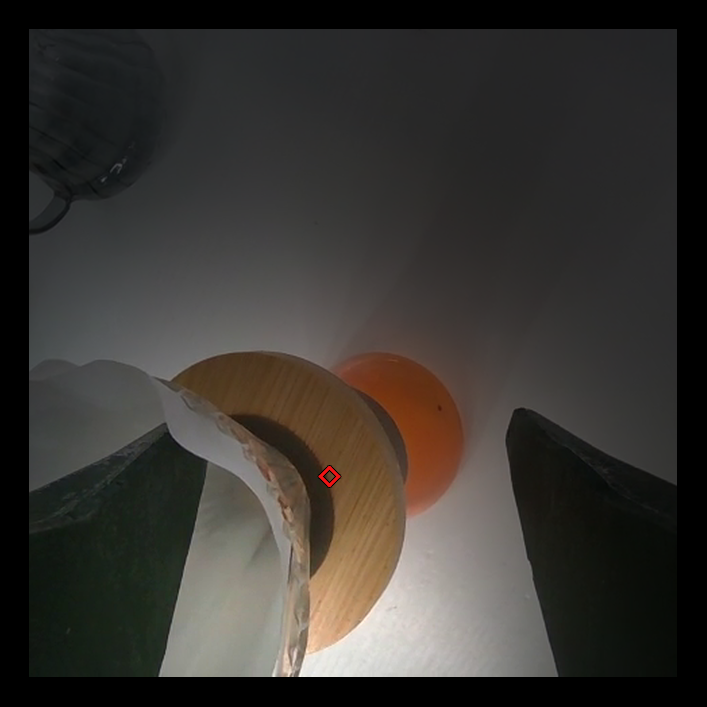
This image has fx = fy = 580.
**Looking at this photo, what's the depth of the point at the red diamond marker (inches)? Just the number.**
7.0

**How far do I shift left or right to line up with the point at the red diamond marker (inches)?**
0.4 left

